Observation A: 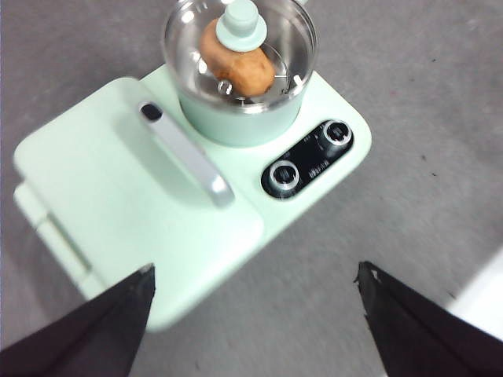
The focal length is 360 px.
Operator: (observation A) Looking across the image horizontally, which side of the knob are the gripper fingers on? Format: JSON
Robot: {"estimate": "left"}
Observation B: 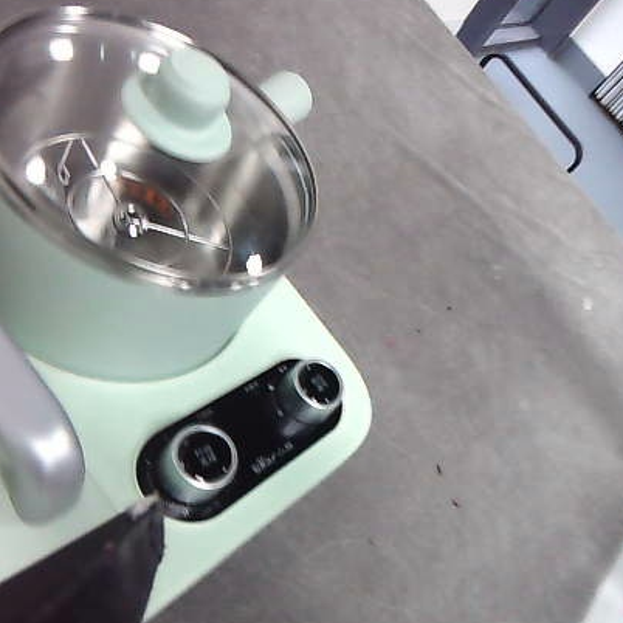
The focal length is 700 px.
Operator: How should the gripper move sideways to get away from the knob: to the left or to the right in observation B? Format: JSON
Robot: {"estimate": "right"}
